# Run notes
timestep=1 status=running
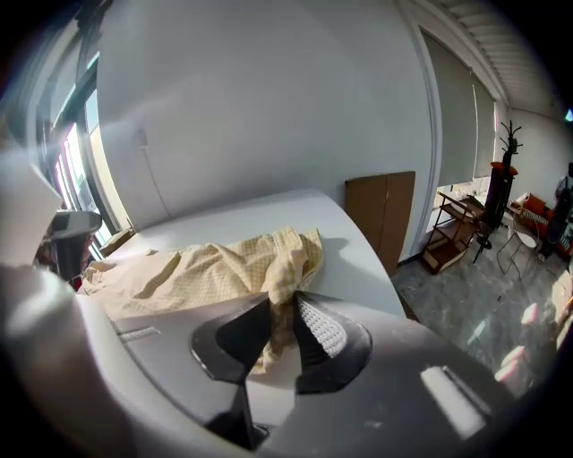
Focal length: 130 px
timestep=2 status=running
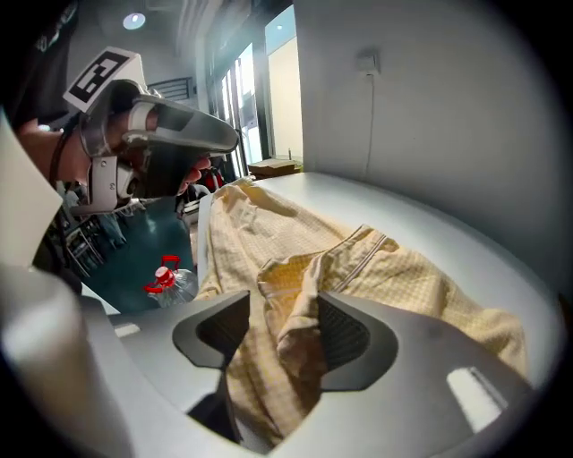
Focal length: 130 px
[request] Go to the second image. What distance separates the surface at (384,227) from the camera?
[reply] 24.8 centimetres.
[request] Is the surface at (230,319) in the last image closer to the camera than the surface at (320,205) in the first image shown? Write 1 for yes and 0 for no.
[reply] 1
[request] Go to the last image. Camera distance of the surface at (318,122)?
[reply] 58.0 centimetres.
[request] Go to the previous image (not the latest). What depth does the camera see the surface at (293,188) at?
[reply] 69.9 centimetres.
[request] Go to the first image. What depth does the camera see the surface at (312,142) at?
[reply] 59.9 centimetres.
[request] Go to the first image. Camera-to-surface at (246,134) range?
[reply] 55.3 centimetres.
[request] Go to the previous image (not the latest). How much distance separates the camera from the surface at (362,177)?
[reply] 70.2 centimetres.
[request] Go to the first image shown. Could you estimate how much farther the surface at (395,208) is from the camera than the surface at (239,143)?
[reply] 24.5 centimetres.
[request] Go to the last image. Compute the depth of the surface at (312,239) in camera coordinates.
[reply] 22.7 centimetres.
